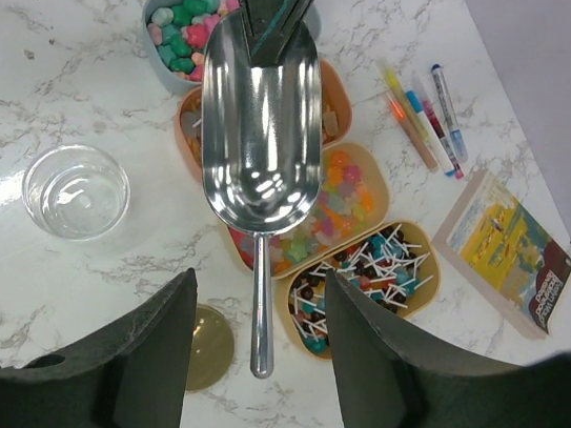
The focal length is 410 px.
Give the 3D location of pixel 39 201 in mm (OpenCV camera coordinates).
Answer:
(-230, -12, 371)

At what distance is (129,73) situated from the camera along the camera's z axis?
16.52 inches

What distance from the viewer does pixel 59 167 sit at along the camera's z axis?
381 mm

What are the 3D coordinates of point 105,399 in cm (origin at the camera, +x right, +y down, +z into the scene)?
(-2.9, 3.0, 6.4)

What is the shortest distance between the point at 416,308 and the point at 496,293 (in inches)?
5.45

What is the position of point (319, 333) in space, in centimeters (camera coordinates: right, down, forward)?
(3.6, 12.9, 44.2)

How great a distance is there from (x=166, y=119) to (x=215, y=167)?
0.849 ft

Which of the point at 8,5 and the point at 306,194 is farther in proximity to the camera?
the point at 8,5

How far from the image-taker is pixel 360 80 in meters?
0.52

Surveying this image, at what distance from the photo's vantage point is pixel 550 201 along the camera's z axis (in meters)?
0.62

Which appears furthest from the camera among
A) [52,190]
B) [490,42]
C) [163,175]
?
[490,42]

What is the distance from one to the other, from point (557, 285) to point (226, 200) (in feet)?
1.81

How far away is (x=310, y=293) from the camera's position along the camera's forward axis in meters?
0.44

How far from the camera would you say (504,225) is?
546mm

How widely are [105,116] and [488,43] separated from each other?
1.747ft

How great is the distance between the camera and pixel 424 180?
0.54 metres

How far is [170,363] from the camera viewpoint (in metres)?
0.11

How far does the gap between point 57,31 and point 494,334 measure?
0.62m

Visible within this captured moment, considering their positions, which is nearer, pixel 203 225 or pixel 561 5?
pixel 203 225

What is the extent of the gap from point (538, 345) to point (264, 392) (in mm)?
399

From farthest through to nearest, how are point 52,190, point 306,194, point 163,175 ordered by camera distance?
1. point 163,175
2. point 52,190
3. point 306,194

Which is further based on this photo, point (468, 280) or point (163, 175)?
point (468, 280)

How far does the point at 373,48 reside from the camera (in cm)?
53.7
